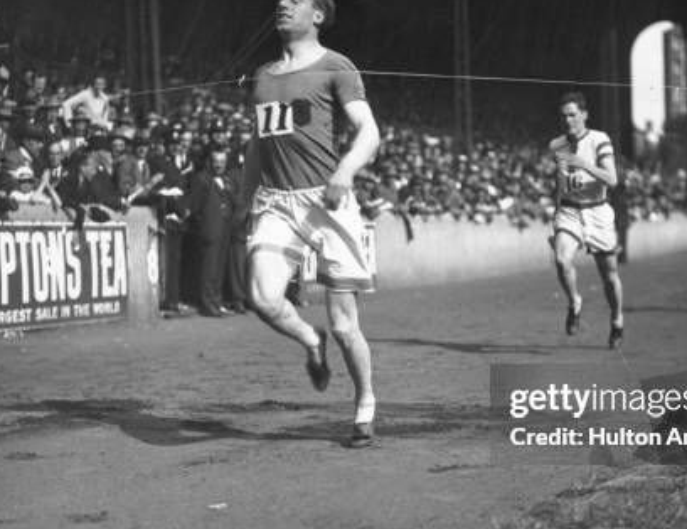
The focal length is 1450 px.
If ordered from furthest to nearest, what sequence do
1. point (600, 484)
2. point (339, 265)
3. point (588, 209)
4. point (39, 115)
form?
1. point (39, 115)
2. point (588, 209)
3. point (339, 265)
4. point (600, 484)

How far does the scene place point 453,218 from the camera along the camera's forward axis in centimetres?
2494

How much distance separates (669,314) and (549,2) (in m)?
4.41

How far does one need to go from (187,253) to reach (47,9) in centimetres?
605

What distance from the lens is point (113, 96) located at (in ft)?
48.8

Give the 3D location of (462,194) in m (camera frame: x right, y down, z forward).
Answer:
(1.99, -1.17, 24.35)

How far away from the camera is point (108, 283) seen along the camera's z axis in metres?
14.7

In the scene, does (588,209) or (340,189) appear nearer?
(340,189)

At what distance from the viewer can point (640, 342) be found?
1165 cm

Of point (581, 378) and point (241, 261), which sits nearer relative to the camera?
point (581, 378)

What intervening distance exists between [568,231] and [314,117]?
5532 mm

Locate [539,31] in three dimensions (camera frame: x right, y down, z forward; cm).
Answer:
(232, -276, 1713)

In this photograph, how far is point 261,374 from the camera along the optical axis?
951 cm

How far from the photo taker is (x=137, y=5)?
15.4m

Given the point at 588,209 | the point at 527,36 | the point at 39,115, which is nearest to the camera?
the point at 588,209

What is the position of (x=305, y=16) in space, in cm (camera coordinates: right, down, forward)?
(-16, -103, 605)

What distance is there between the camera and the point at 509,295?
62.8ft

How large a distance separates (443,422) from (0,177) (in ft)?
24.4

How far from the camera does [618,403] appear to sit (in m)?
6.70

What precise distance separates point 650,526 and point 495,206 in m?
20.9

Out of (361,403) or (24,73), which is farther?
(24,73)

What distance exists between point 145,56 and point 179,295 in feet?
9.32

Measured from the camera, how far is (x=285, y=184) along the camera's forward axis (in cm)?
618
